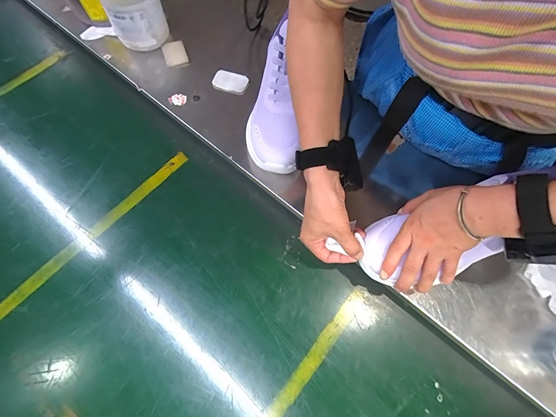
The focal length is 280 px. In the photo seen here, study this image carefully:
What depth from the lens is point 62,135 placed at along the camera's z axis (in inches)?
19.02

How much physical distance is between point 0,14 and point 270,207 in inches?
29.01

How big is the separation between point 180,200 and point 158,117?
16.3 centimetres

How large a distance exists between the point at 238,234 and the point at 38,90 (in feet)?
1.516

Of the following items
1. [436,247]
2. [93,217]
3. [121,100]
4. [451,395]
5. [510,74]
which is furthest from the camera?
[121,100]

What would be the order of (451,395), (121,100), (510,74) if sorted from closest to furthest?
1. (510,74)
2. (451,395)
3. (121,100)

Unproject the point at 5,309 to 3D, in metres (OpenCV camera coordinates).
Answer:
(-0.362, 0.134, 0.377)

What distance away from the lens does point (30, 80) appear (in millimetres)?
527

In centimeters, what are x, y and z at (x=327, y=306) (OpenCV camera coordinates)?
(6.9, 13.6, 39.5)

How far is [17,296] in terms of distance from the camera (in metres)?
0.385

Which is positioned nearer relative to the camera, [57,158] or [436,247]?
[436,247]

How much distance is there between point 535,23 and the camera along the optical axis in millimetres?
173

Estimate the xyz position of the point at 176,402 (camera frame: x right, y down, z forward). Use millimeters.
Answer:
(-124, 236, 345)

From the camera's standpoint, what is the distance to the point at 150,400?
0.346 metres

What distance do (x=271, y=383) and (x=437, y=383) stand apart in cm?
21.4

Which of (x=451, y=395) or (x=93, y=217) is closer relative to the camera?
(x=451, y=395)

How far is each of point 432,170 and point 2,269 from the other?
2.174ft

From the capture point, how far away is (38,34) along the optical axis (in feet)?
1.898

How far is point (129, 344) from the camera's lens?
0.369 metres

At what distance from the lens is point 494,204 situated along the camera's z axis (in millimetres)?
279

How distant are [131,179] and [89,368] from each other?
0.884 ft

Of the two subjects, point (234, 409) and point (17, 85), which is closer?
point (234, 409)

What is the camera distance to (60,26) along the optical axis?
542 mm
